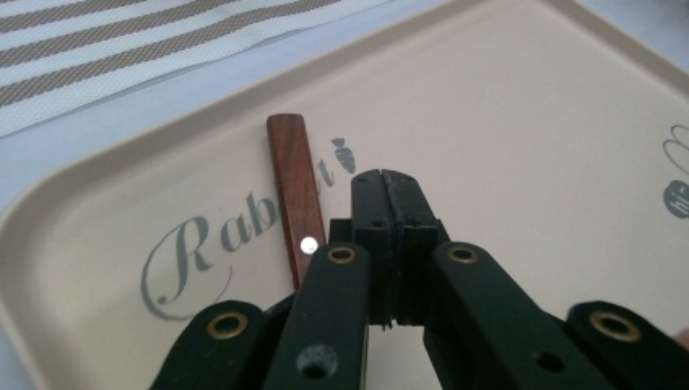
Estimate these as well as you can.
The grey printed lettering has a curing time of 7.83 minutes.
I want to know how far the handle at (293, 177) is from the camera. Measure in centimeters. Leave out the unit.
13.7
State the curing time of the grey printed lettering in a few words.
7.83 minutes
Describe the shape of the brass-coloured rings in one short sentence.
The brass-coloured rings are round.
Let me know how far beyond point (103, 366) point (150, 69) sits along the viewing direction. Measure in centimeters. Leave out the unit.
6.4
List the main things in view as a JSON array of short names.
["cream tray", "brown wooden strip", "striped cloth", "black gripper"]
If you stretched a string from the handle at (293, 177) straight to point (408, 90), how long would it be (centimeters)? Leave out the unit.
9.4
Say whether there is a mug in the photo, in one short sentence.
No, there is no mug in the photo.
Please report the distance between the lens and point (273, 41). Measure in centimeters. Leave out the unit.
19.5
